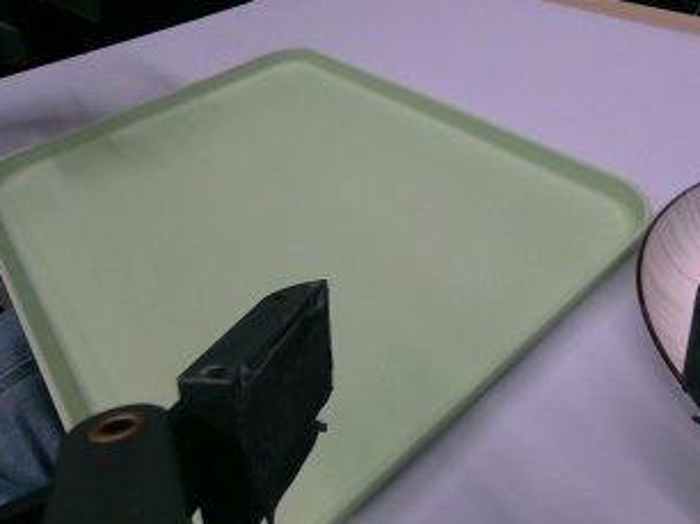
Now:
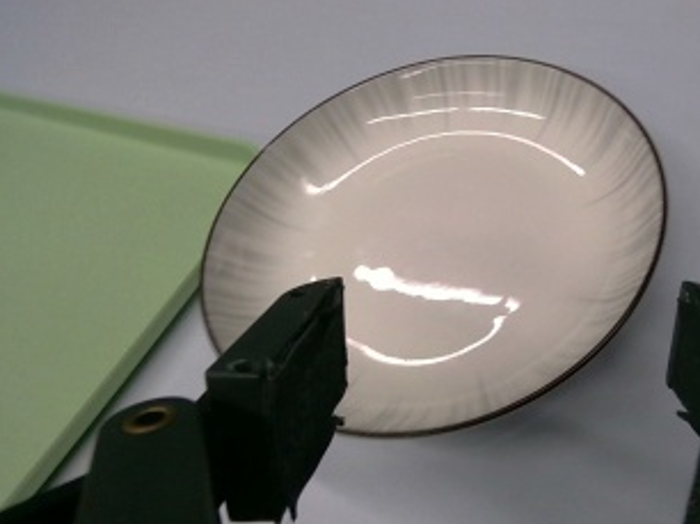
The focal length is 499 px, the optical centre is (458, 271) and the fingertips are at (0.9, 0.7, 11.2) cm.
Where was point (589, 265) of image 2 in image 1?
out of view
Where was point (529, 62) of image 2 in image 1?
out of view
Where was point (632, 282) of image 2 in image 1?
out of view
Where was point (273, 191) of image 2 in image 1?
[680, 238]
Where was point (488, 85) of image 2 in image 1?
out of view
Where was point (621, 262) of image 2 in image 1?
out of view
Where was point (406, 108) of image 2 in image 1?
out of view
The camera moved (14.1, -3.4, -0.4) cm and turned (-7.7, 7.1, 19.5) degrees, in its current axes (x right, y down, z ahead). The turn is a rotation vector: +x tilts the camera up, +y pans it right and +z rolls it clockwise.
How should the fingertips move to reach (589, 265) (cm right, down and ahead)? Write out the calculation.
Same point in image 1: out of view, so can't triangulate
Estimated depth ≈ 19.1 cm
Right of the camera = (x - centre x) × depth / focal length = (589 - 458) × 19.1 / 499 = 5.0 cm
Down from the camera = (y - centre y) × depth / focal length = (265 - 271) × 19.1 / 499 = -0.2 cm
Offset = (right, down, depth) - fingertips = (5.0, -0.2, 19.1) - (0.9, 0.7, 11.2) = (4.1, -0.9, 7.9) cm
Would the fingertips close on that exact spot? no
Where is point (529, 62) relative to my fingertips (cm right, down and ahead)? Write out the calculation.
Same point in image 1: out of view, so can't triangulate
Estimated depth ≈ 22.0 cm
Right of the camera = (x - centre x) × depth / focal length = (529 - 458) × 22.0 / 499 = 3.1 cm
Down from the camera = (y - centre y) × depth / focal length = (62 - 271) × 22.0 / 499 = -9.2 cm
Offset = (right, down, depth) - fingertips = (3.1, -9.2, 22.0) - (0.9, 0.7, 11.2) = (2.2, -9.9, 10.8) cm
Would the fingertips close on that exact spot? no
